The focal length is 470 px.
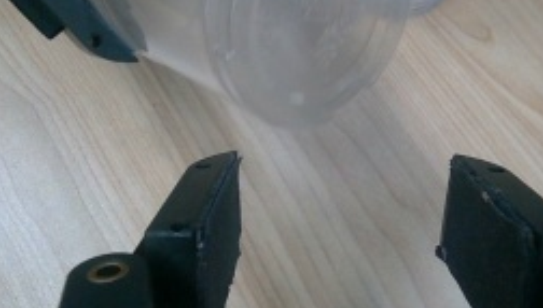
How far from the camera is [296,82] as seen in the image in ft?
0.322

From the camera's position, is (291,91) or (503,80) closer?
(291,91)

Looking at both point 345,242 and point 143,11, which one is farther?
point 345,242

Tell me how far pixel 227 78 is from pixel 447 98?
0.553 feet

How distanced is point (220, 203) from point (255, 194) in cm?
12.1

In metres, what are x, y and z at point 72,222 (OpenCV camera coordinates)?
(-0.083, 0.029, 0.199)

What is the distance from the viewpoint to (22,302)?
0.617ft

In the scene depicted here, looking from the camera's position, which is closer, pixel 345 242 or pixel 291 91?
pixel 291 91

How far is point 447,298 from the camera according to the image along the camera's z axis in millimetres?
198

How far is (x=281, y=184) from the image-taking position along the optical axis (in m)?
0.209

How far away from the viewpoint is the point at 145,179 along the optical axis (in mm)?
206

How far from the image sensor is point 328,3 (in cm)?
9.5

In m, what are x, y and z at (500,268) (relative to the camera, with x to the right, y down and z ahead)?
(0.039, 0.019, 0.076)

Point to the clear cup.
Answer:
(272, 9)

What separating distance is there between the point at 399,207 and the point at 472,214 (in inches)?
4.84

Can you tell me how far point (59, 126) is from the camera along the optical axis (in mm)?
212

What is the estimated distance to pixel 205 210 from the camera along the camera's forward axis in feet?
0.258

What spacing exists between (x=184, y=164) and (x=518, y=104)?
167mm
